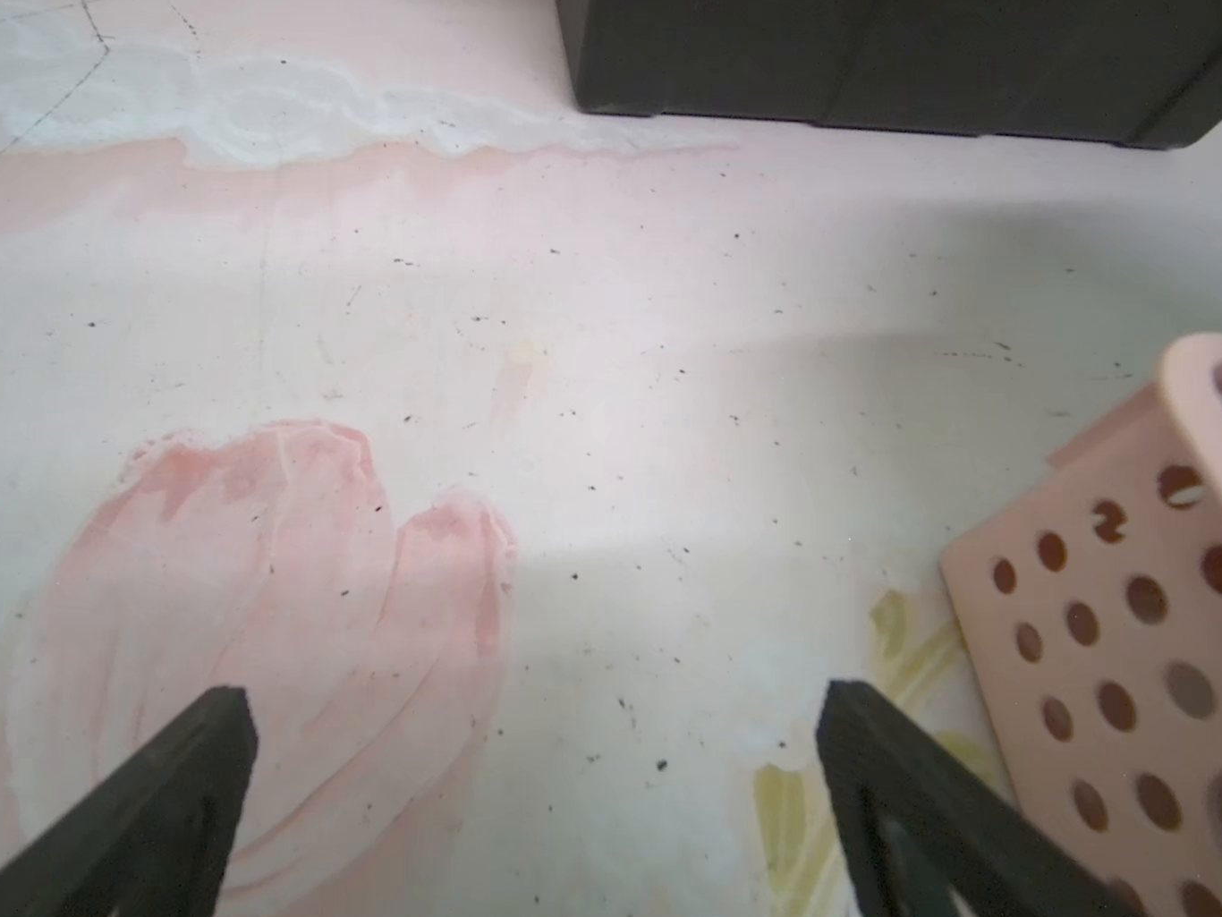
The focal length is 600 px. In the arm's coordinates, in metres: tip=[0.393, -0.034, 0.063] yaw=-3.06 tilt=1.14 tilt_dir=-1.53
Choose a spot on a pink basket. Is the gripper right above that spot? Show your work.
Pink basket: at (1176, 643)
Spot straight below the gripper: (518, 767)
Gap right in the image: about 0.112 m
Gap up in the image: about 0.011 m
Image right, in the arm's axes = (cos(yaw), sin(yaw)) = (cos(-3.06), sin(-3.06)) = (-0.997, -0.082)
Image up, in the arm's axes = (-sin(yaw), cos(yaw)) = (0.082, -0.997)
Move = gap right * image right + gap up * image up = 0.112 * (-0.997, -0.082) + 0.011 * (0.082, -0.997) = (-0.111, -0.020) m
Goal = tip + move = (0.393, -0.034) + (-0.111, -0.020) = (0.282, -0.054) m
Length of the move = sqrt((-0.111)^2 + (-0.020)^2) = 0.113 m
Lined up (within 0.02 m)? 0.113 >= 0.02, so no
